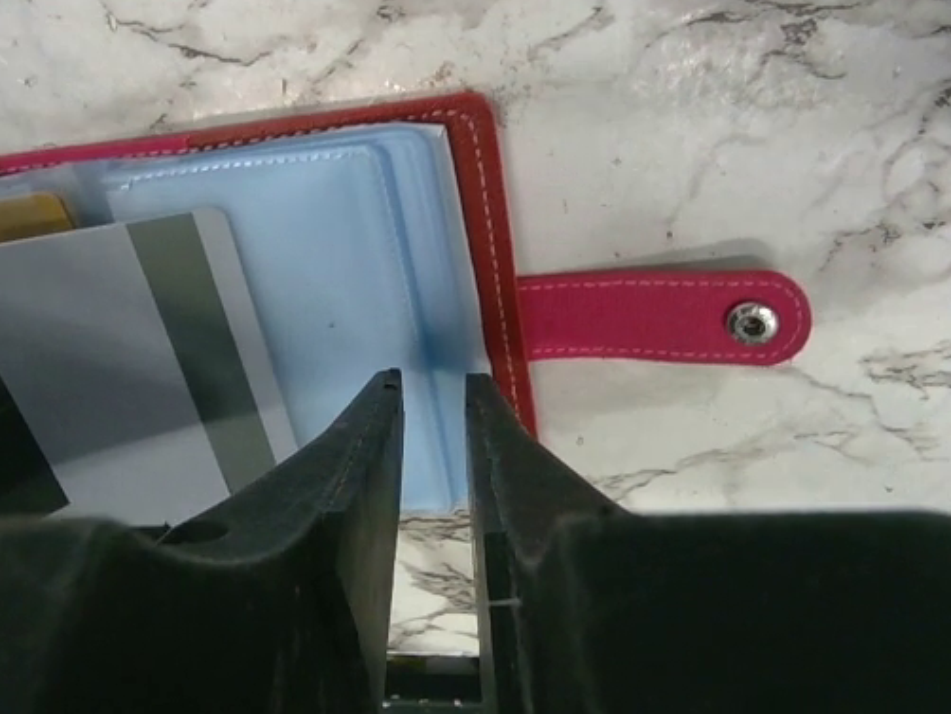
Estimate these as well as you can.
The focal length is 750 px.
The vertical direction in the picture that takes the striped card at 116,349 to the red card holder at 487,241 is up.
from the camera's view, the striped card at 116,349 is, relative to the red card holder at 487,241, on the left.
